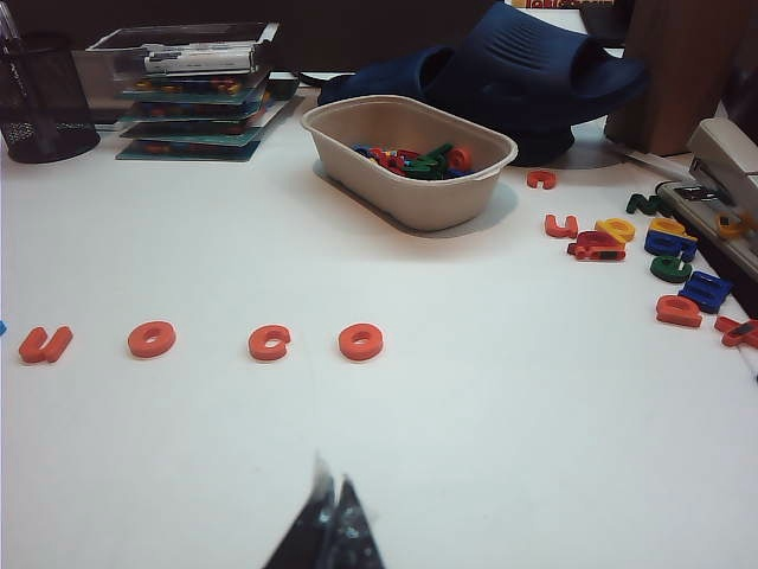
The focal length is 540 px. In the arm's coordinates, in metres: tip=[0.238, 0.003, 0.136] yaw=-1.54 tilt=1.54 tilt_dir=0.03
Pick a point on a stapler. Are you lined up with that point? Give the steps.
Stapler: pixel (717, 204)
Where the gripper would land if lowered vertically: below the picture
Gap right in the picture ≈ 0.246 m
Gap up in the picture ≈ 0.312 m
Picture right, in the arm's axes = (cos(yaw), sin(yaw)) = (cos(-1.54), sin(-1.54)) = (0.031, -1.000)
Picture up, in the arm's axes = (-sin(yaw), cos(yaw)) = (1.000, 0.031)
Move = gap right · picture right + gap up · picture up = 0.246 · (0.031, -1.000) + 0.312 · (1.000, 0.031) = (0.320, -0.236) m
New position = tip + move = (0.238, 0.003) + (0.320, -0.236) = (0.558, -0.233) m
Length of the move = √(0.320² + (-0.236)²) = 0.398 m
Lined up (within 0.02 m)? 0.398 ≥ 0.02, so no
